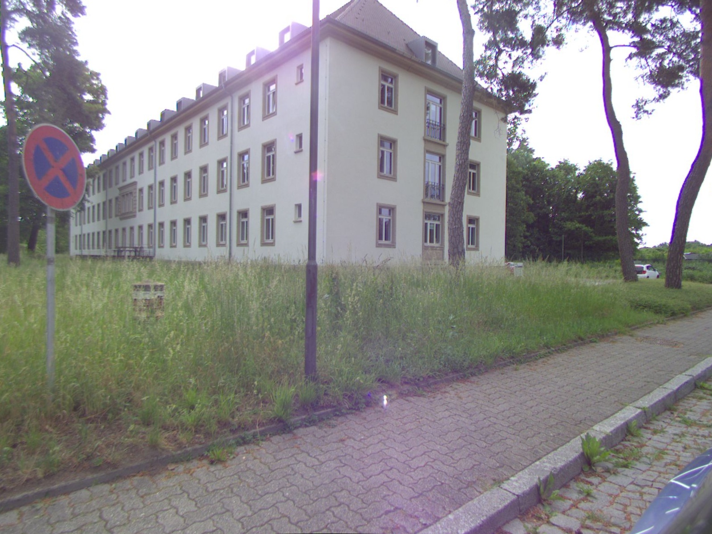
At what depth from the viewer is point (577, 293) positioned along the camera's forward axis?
9.39 meters

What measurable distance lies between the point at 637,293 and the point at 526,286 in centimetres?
674

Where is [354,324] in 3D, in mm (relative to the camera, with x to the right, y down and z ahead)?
(-22, 710, 5706)

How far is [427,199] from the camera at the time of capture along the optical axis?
25920 mm

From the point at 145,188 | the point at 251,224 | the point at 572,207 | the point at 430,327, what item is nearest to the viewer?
the point at 430,327

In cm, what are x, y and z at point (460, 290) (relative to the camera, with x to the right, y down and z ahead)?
(168, 36, 728)

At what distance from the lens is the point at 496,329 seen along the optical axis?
6.95 m

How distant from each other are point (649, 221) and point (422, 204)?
58.5 metres

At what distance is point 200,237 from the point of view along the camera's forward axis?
104 feet

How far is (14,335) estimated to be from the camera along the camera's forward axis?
377 centimetres

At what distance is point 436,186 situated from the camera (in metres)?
26.8

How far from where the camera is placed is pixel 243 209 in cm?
2673

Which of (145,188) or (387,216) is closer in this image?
(387,216)

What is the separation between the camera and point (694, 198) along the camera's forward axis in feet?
53.9

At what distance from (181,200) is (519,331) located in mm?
32269

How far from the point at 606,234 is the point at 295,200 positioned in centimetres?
6583

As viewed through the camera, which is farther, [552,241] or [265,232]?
[552,241]

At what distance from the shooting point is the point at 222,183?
29661 millimetres

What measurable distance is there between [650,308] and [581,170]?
2652 inches

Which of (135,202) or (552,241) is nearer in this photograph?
(135,202)

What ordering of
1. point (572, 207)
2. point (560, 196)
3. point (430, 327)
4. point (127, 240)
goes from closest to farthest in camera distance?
1. point (430, 327)
2. point (127, 240)
3. point (572, 207)
4. point (560, 196)

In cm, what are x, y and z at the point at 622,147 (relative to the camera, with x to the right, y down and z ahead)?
(1342, -584, 2316)

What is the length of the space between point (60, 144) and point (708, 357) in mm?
8712
